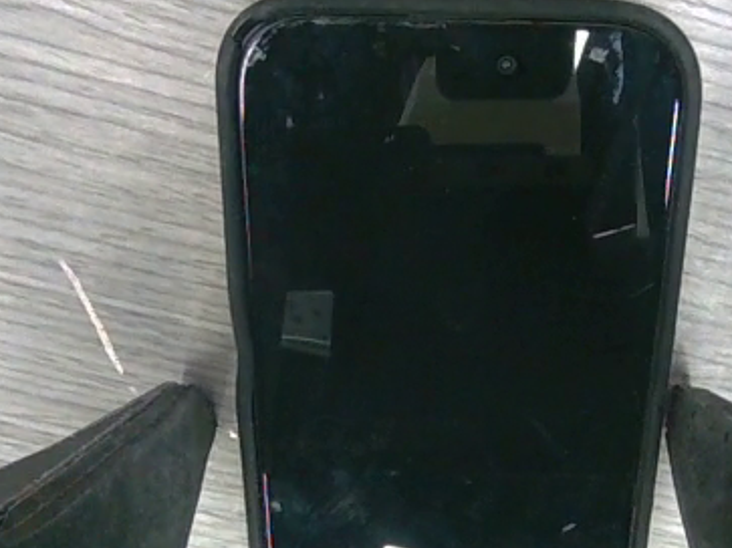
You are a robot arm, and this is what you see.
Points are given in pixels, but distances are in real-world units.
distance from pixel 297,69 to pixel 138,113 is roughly 3 centimetres
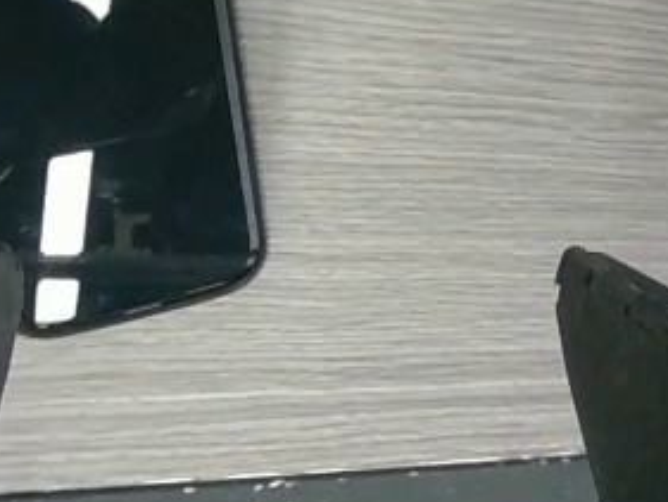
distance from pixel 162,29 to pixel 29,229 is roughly 6 centimetres
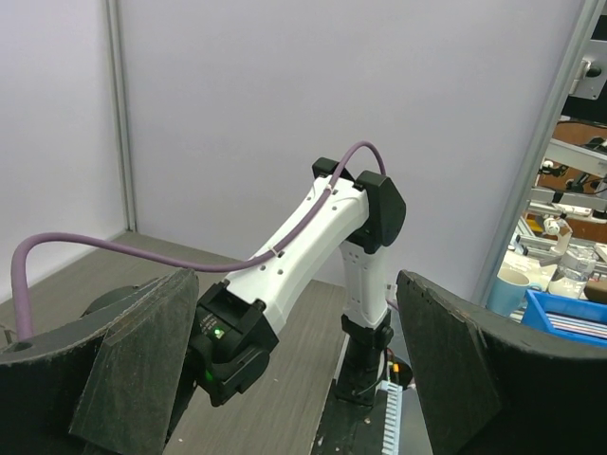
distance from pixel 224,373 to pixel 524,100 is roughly 76 centimetres
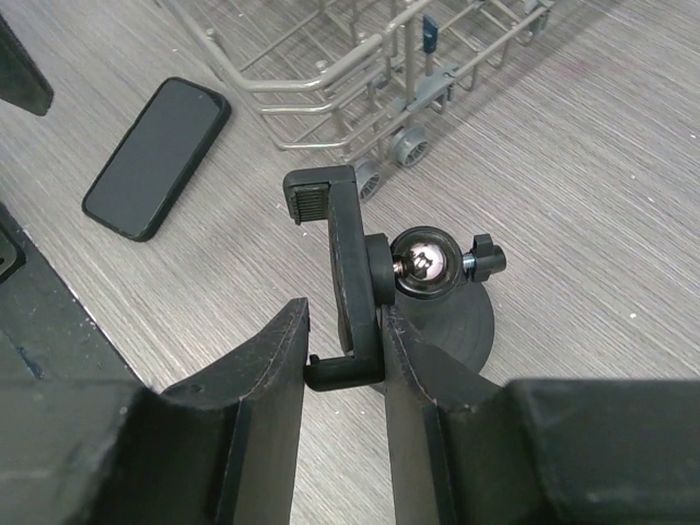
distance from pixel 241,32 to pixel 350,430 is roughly 37 centimetres
